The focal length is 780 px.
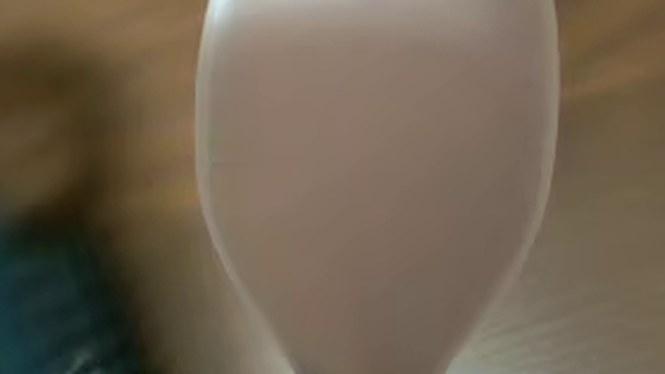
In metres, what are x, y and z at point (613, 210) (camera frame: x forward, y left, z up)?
(0.282, -0.104, -0.009)

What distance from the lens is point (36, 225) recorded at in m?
0.332

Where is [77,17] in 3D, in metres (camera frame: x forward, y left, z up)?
(0.326, 0.107, 0.071)

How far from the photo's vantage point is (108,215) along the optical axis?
32.5 centimetres

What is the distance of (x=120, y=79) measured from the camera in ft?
1.058

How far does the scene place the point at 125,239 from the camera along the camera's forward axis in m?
0.324

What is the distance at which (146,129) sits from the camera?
1.053ft

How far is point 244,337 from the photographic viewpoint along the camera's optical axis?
1.032 feet

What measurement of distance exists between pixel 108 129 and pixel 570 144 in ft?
0.610

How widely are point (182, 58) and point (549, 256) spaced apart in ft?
0.541

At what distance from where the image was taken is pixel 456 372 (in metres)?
0.297

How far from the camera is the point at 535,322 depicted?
29.0 centimetres

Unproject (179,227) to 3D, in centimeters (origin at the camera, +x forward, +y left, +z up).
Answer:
(31.9, 6.2, -1.6)

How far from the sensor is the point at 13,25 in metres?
0.332

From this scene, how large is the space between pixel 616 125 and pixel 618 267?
0.053m
